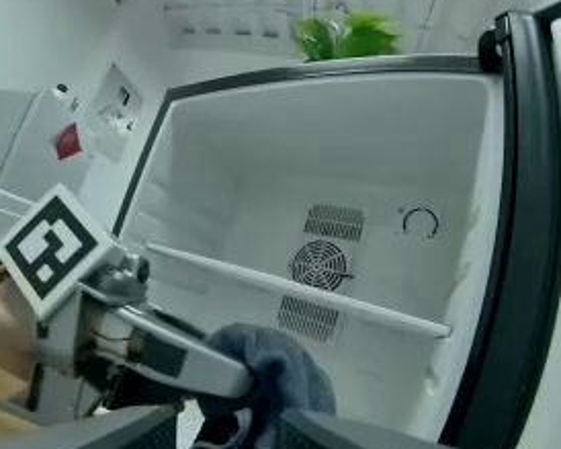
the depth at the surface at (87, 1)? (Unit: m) Roughly 1.640 meters from the viewpoint.
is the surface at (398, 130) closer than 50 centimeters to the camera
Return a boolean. true
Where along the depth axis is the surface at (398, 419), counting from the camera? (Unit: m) Looks like 0.336 meters.
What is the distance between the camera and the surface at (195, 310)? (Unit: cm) 48.9 centimeters from the camera.
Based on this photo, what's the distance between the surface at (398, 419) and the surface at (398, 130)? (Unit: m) Estimated: 0.336 meters.
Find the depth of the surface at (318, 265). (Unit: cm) About 44.5 centimeters.
